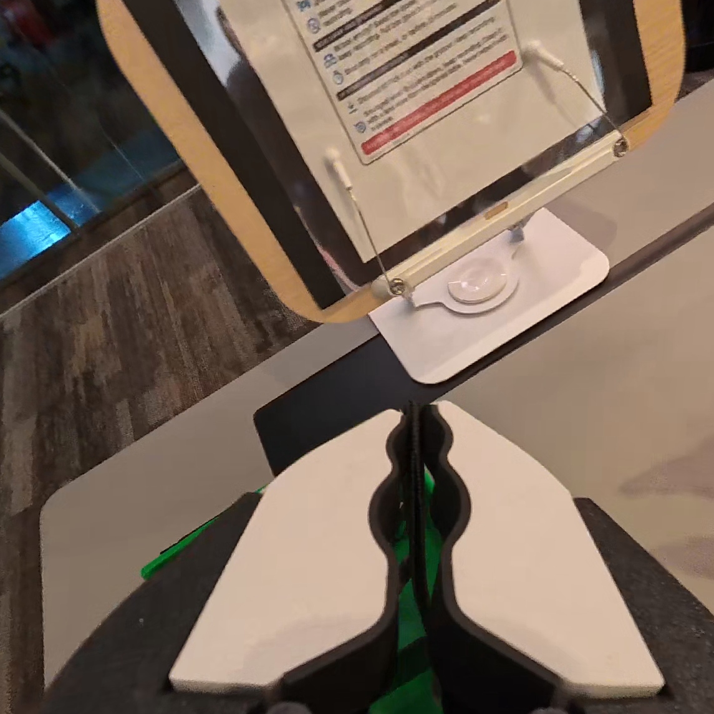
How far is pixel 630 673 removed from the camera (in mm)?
54

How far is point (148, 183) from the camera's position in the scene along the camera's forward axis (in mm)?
2946

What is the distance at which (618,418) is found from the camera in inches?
15.22

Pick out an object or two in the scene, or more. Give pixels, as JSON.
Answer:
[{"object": "green bin", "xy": [166, 562]}, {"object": "black braided usb-c cable", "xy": [414, 495]}]

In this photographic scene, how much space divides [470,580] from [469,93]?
36.1 centimetres

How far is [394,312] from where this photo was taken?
0.57 m

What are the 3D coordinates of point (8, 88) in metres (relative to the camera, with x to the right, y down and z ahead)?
(-2.648, -1.982, 4.821)

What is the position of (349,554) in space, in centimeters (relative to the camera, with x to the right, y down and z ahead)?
(-0.1, 3.3, 7.8)

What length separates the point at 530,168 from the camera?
1.252 ft

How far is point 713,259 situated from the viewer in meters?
0.45

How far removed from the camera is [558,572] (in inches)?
2.77

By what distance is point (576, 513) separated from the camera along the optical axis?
83 mm
